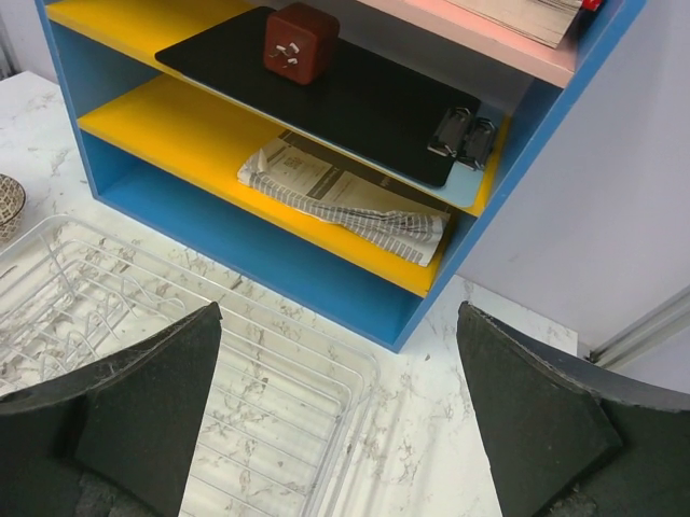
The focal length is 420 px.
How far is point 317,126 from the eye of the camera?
1.315ft

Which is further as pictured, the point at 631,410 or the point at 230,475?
the point at 230,475

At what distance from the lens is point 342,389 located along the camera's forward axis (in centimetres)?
53.4

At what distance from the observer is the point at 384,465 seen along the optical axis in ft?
1.59

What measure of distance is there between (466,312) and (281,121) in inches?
12.38

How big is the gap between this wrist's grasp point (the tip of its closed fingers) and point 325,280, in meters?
0.47

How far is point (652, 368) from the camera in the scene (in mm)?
574

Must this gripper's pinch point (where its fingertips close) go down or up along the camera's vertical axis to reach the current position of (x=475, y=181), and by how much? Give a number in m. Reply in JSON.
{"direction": "up", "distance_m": 0.095}

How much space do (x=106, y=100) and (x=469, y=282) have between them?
1.971ft

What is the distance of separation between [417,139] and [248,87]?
17.6 centimetres

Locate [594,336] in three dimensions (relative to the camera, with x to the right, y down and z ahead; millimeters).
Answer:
(408, 125, 678)

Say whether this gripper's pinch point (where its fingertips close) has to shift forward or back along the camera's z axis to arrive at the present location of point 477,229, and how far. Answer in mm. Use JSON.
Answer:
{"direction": "forward", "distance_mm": 249}

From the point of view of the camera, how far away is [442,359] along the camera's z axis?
1.956ft

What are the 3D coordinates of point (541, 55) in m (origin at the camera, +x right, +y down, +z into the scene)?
(0.140, -0.144, 0.294)

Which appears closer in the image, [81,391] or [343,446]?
[81,391]

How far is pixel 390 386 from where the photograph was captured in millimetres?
552

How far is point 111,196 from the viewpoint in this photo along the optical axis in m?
0.63

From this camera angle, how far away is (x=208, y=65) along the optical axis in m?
0.42

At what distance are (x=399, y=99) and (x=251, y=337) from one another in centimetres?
34.4

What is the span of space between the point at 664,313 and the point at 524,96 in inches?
14.49

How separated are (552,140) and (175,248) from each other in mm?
524

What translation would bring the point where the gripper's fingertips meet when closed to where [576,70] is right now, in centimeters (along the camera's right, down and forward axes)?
(16.1, -15.0, 13.5)

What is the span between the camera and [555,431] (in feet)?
0.27

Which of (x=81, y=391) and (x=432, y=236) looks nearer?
(x=81, y=391)

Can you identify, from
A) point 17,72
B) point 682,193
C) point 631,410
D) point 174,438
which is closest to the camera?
point 631,410

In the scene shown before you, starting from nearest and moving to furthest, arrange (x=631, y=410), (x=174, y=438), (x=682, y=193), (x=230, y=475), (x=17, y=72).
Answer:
(x=631, y=410), (x=174, y=438), (x=230, y=475), (x=682, y=193), (x=17, y=72)

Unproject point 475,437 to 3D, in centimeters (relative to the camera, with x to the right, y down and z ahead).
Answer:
(16.9, 22.7, 53.3)
